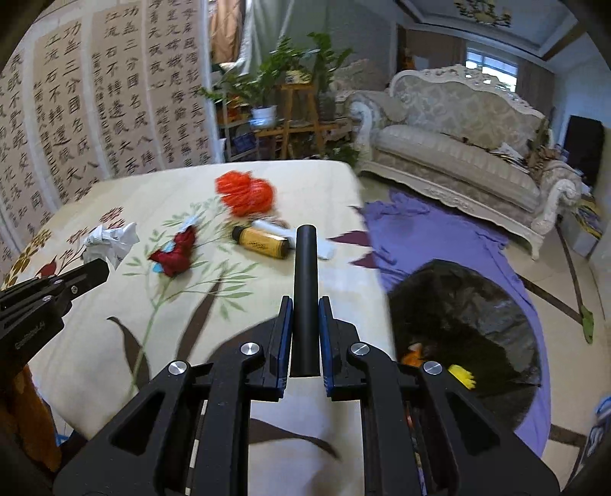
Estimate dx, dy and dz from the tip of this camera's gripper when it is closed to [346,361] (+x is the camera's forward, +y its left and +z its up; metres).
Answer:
(-0.055, -0.013, -0.003)

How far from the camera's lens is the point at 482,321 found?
27.2 cm

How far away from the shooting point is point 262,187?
0.294m

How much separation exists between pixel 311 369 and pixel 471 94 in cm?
234.5

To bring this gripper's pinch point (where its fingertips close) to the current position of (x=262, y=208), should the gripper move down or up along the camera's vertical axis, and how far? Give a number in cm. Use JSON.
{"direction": "up", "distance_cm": 8.7}

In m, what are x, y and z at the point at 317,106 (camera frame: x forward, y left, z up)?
(1.288, -0.070, 0.877)

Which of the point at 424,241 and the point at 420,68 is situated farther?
the point at 420,68

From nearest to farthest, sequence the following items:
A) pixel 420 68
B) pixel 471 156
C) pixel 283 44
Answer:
pixel 283 44 → pixel 471 156 → pixel 420 68

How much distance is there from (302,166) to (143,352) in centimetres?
40.0

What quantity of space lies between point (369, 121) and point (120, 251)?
5.778ft

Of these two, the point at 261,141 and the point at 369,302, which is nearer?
the point at 369,302

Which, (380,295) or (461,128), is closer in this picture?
(380,295)

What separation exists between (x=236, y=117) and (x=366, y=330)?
63.44 inches

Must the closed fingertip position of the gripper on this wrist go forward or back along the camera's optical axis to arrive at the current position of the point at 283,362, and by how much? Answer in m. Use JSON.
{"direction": "back", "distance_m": 0.056}

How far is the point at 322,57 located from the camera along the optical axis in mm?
1098

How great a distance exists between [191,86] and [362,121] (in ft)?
3.952

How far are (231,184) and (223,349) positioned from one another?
0.199 meters

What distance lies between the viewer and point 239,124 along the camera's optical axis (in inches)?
55.02

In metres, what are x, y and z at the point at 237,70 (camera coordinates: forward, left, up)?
(1.131, 0.432, 1.112)

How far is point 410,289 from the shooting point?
30.2 centimetres

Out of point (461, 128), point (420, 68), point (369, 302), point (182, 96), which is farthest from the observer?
point (420, 68)

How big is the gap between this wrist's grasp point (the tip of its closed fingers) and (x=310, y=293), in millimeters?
13

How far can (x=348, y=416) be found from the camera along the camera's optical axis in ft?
0.417

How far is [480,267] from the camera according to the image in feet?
3.407

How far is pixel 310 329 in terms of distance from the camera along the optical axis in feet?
0.360

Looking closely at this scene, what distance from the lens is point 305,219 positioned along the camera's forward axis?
299 millimetres

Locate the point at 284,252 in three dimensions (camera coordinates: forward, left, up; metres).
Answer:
(0.240, 0.022, -0.006)
